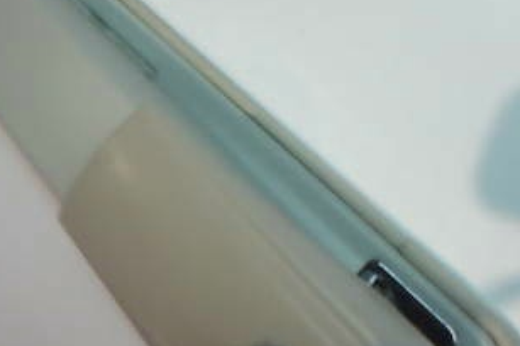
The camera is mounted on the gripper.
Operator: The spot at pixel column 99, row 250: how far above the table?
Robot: ~1.6 inches
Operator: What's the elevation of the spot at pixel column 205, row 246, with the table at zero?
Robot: ~1.7 inches
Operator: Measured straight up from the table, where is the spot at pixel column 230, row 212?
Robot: ~1.7 inches
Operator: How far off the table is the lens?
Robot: ~5.7 inches
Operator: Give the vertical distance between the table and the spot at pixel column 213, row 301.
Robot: ~1.7 inches
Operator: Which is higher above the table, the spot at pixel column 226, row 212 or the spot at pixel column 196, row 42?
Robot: the spot at pixel column 226, row 212
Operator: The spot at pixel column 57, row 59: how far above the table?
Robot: ~1.2 inches
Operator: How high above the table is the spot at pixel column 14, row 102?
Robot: ~1.2 inches
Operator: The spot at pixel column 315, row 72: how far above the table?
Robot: ~0.0 inches
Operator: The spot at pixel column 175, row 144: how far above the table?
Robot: ~1.5 inches
